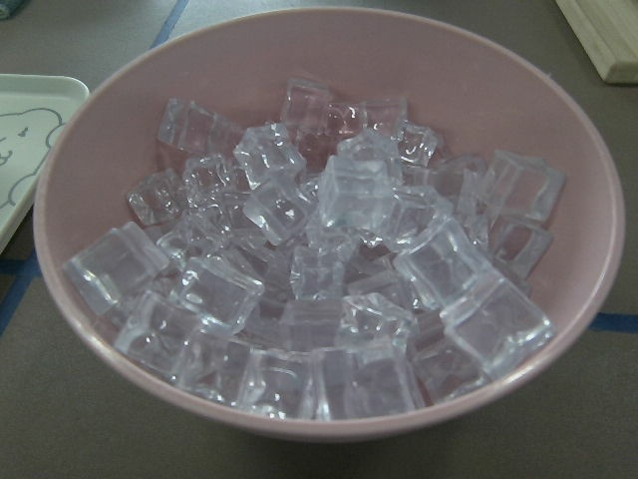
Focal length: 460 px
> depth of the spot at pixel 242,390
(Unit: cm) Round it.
13 centimetres
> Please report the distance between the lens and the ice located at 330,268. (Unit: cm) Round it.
19 centimetres
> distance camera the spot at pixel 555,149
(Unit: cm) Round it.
18 centimetres
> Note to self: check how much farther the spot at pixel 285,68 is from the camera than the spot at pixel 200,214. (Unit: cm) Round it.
4 centimetres
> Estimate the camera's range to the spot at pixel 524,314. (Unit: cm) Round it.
13 centimetres
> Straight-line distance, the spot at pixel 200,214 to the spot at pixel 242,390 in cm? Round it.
8 centimetres
